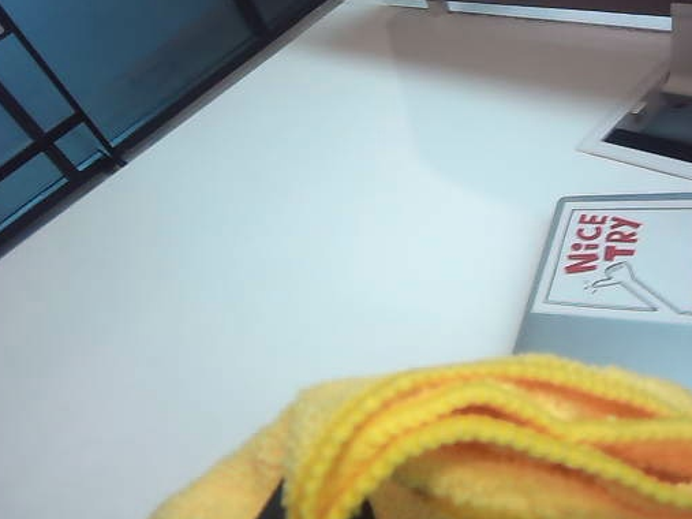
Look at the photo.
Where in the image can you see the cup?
I don't see the cup anywhere in the frame.
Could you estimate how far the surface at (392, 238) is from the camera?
about 0.48m
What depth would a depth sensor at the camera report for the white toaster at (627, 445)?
I can't tell, because I don't see any white toaster.
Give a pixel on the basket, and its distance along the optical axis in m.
I can't find the basket in this picture.
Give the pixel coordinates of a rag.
(513, 454)
